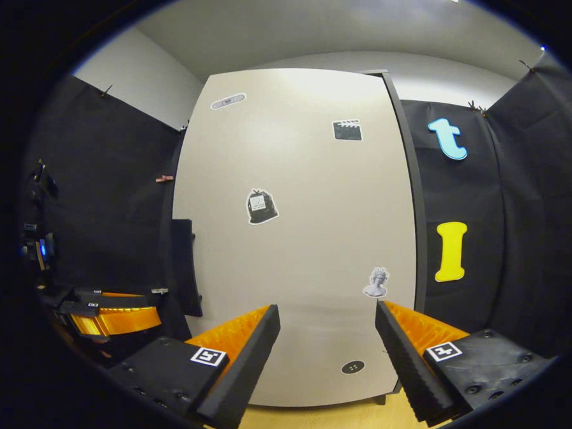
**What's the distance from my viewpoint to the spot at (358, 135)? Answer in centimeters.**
Around 27.9 centimeters.

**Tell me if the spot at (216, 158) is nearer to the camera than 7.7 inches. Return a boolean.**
false

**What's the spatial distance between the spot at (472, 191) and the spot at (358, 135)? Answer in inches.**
They're about 30.5 inches apart.

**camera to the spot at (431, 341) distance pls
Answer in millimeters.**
Somewhere near 64 millimeters.

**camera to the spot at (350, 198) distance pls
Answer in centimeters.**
That's 26.8 centimeters.

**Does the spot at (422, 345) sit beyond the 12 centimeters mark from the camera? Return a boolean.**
false

